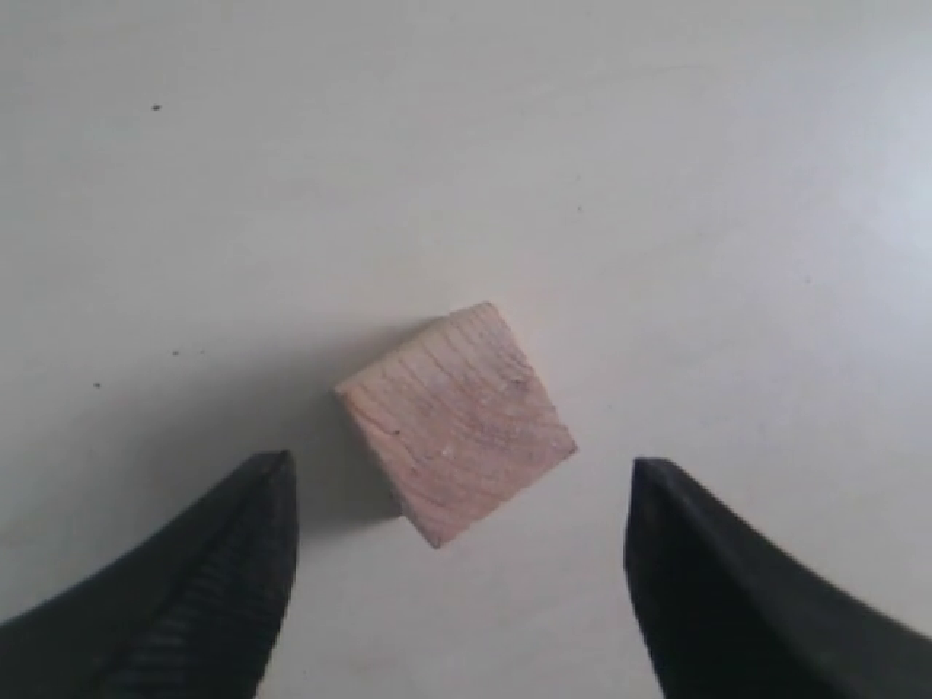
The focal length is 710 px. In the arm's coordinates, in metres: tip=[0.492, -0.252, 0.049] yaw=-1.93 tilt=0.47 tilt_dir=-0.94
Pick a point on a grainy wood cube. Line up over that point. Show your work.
Grainy wood cube: at (455, 414)
Spot straight below the gripper: (431, 473)
Error right in the picture ~ 0.005 m
Error up in the picture ~ 0.013 m
Picture right, in the arm's axes = (cos(yaw), sin(yaw)) = (cos(-1.93), sin(-1.93)) = (-0.352, -0.936)
Picture up, in the arm's axes = (-sin(yaw), cos(yaw)) = (0.936, -0.352)
Move = error right * picture right + error up * picture up = 0.005 * (-0.352, -0.936) + 0.013 * (0.936, -0.352) = (0.010, -0.009) m
Target = tip + move = (0.492, -0.252) + (0.010, -0.009) = (0.502, -0.261) m
Length of the move = sqrt(0.010**2 + (-0.009)**2) = 0.013 m
Lined up before moving (within 0.02 m)? 0.013 < 0.02, so yes
